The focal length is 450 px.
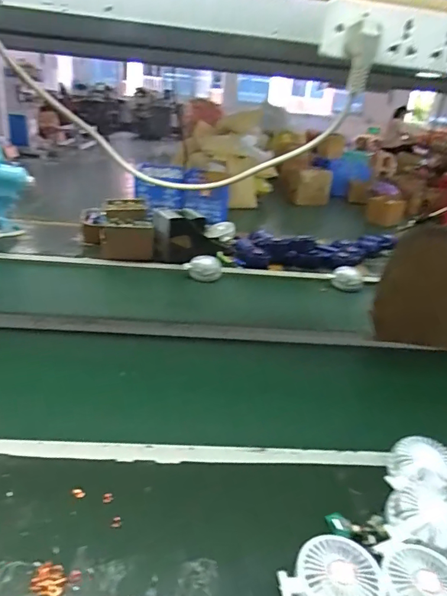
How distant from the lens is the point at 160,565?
19.88 inches

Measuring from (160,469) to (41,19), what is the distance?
881 mm

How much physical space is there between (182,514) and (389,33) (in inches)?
23.02

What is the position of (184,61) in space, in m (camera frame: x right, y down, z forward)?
(-0.091, -0.545, 1.047)

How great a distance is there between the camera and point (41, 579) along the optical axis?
0.477 m

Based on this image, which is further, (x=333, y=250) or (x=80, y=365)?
(x=333, y=250)

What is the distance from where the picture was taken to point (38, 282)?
1200 millimetres

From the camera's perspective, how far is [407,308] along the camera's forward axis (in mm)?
960

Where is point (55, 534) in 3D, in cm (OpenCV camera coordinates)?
(-19.5, 27.5, 52.6)

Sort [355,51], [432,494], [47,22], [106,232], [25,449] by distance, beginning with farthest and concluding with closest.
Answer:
[106,232], [47,22], [25,449], [432,494], [355,51]

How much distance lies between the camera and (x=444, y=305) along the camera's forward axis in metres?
0.924

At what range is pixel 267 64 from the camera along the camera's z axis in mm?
1022

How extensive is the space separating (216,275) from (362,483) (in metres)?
0.765

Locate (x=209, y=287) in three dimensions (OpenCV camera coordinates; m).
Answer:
(-0.038, -0.028, 1.245)

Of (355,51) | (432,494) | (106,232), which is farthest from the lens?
(106,232)

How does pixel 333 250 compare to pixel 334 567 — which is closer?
pixel 334 567

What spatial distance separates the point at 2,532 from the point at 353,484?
447 mm

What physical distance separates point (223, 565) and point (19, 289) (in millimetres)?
898

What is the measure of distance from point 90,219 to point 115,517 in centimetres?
108.3

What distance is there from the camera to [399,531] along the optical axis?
53.7cm

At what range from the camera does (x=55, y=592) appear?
18.48 inches

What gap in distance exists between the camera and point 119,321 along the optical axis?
100.7 cm
